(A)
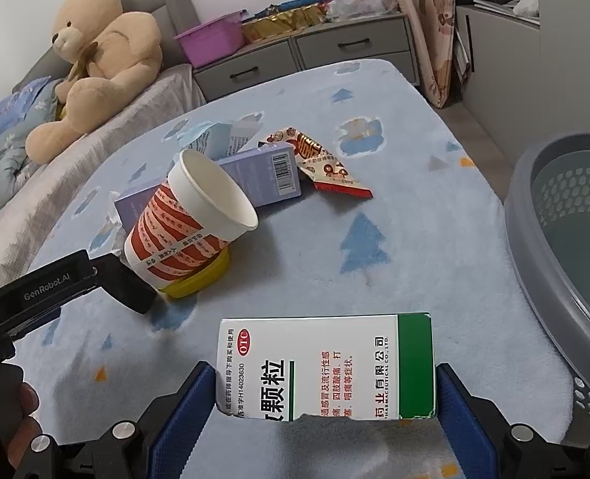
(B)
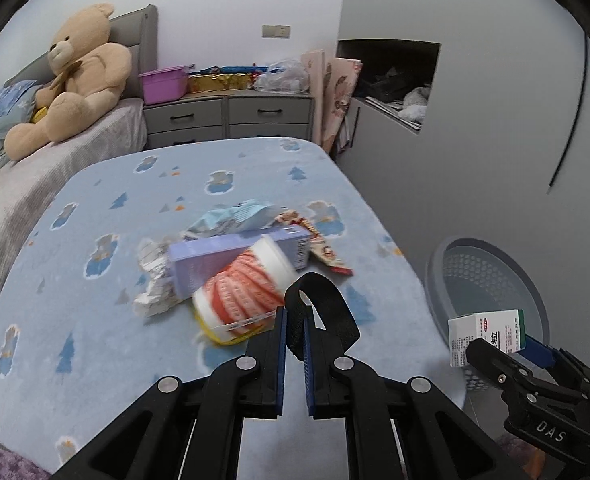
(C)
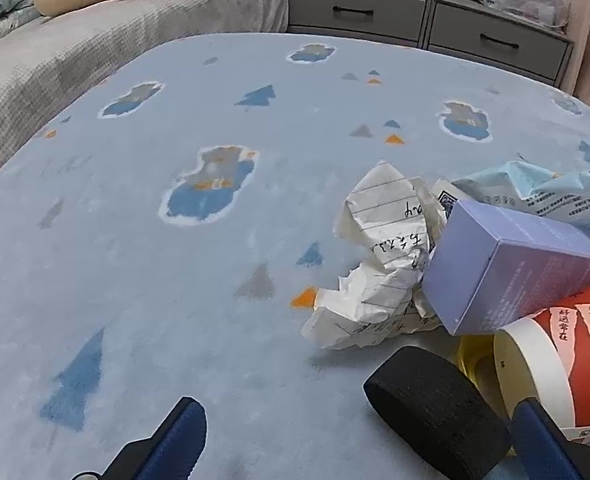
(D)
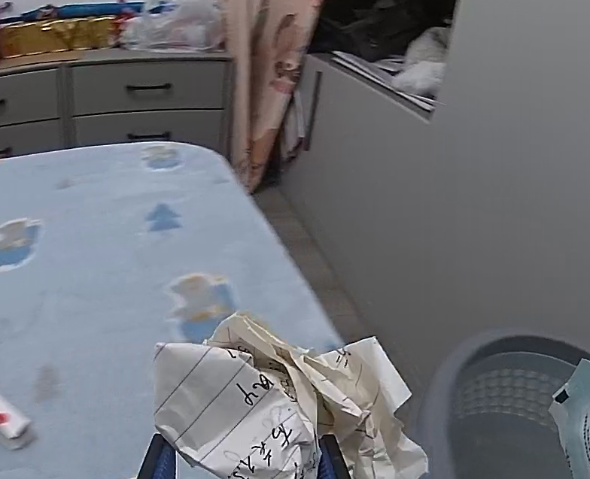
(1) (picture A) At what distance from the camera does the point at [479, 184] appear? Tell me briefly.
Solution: 8.5 inches, roughly.
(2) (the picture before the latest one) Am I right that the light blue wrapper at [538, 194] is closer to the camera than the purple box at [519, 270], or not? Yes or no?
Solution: no
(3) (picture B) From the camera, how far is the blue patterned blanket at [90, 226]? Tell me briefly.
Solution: Somewhere near 12.4 inches.
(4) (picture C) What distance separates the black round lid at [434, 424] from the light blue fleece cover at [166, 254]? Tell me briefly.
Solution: Around 6.6 inches.
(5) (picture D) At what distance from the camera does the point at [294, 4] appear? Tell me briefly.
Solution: The point at [294, 4] sits about 51.8 inches away.
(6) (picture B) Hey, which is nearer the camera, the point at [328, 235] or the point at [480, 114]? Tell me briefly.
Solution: That's the point at [328, 235].
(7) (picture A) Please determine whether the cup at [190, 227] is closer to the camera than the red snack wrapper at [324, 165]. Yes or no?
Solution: yes
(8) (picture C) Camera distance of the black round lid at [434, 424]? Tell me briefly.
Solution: The camera is 3.9 inches from the black round lid at [434, 424].
